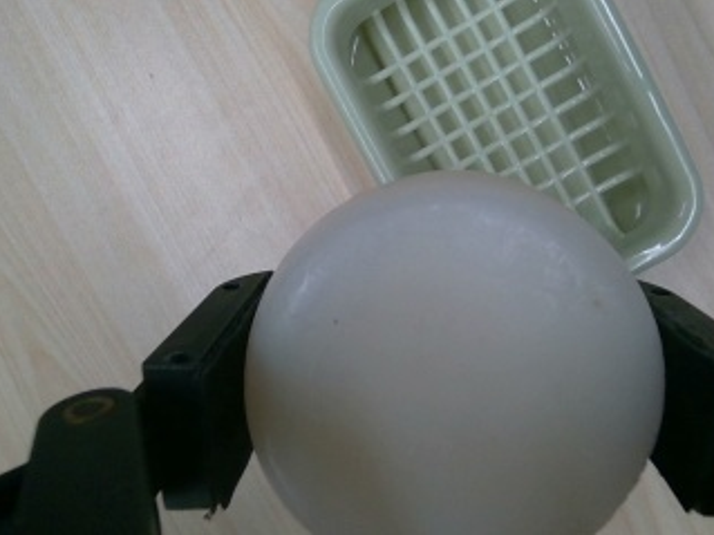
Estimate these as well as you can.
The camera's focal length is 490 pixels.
Work out how far the green tray near (665, 177) is from the white ball near (455, 357).
(a) 5.7cm
(b) 11.6cm
-> (b) 11.6cm
What is the true 3D distance from point (392, 88) to point (410, 256)?
(a) 18.5cm
(b) 10.9cm
-> (b) 10.9cm
What's the range from the camera to the white ball near (455, 357)?
(a) 14.2cm
(b) 9.9cm
(c) 20.4cm
(d) 6.9cm
-> (d) 6.9cm
Give me the depth of the green tray near (665, 177).
(a) 8.1cm
(b) 14.3cm
-> (b) 14.3cm
Which is closer: point (596, 21), point (410, 256)?
(a) point (410, 256)
(b) point (596, 21)
-> (a) point (410, 256)
whether point (392, 88) is farther from the viewer than point (567, 484)
(a) Yes
(b) No
-> (a) Yes
